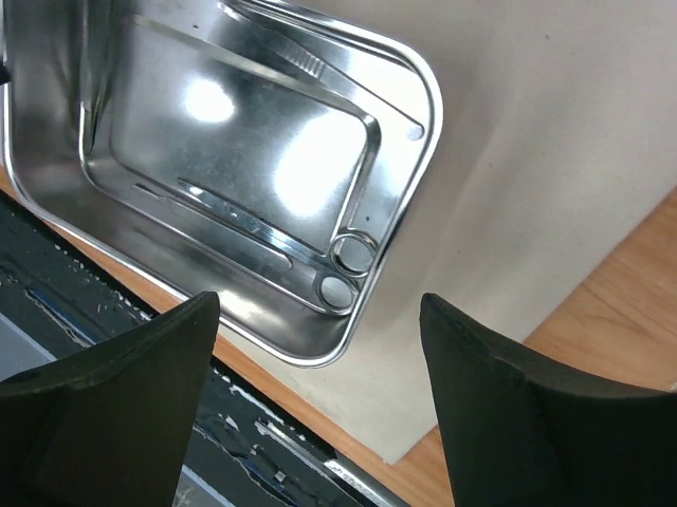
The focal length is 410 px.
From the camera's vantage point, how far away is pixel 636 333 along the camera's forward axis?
191 mm

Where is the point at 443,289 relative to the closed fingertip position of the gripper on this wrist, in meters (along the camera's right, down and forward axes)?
(0.064, 0.001, 0.068)

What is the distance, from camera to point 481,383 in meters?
0.089

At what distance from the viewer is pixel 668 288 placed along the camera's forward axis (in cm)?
18.0

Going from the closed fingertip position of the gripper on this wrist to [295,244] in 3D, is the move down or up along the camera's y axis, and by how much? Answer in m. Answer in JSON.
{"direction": "up", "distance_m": 0.023}

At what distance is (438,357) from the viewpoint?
0.125 metres

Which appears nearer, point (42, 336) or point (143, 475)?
point (143, 475)

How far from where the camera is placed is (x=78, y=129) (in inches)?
10.83

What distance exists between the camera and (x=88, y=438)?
0.236ft

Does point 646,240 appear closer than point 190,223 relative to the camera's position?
Yes

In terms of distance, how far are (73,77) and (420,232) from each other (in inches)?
9.37

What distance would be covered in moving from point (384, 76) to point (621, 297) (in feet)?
0.494

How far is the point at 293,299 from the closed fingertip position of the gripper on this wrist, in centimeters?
10.7

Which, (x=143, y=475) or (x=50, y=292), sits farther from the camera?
(x=50, y=292)

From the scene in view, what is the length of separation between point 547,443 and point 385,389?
0.198 meters

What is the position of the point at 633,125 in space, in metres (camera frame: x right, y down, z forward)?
(0.119, -0.051, 0.163)

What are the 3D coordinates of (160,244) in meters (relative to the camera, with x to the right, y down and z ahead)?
(-0.117, -0.004, 0.275)

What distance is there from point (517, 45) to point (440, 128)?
0.045 metres

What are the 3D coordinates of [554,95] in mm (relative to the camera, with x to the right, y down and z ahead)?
(92, -65, 170)

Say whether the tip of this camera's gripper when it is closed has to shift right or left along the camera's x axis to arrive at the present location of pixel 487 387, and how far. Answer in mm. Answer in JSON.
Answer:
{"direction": "right", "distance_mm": 38}

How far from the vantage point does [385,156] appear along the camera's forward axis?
20.6cm

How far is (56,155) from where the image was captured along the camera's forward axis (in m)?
0.278

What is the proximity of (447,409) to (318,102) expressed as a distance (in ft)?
0.519

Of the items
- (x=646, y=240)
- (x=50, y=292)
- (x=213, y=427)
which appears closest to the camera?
(x=646, y=240)

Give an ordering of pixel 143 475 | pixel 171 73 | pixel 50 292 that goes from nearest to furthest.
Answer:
pixel 143 475, pixel 171 73, pixel 50 292

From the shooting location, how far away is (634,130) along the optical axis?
0.164 meters

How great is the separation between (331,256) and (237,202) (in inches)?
2.62
